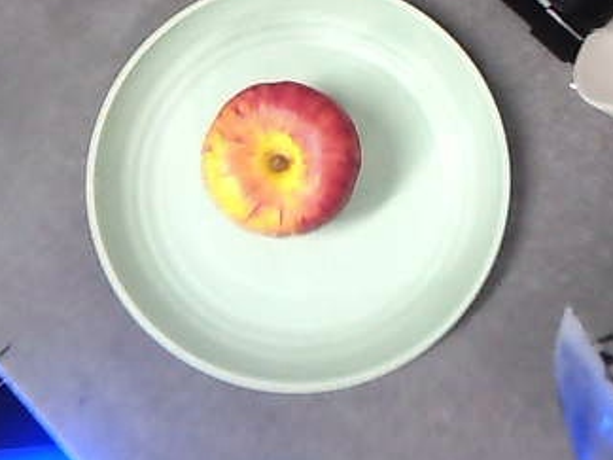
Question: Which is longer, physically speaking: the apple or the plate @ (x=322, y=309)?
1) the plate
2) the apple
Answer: 1)

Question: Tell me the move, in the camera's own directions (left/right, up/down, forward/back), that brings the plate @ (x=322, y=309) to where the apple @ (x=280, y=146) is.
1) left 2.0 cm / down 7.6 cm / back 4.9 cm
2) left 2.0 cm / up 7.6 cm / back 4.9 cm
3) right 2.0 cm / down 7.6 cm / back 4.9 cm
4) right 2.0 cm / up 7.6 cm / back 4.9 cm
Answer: 2)

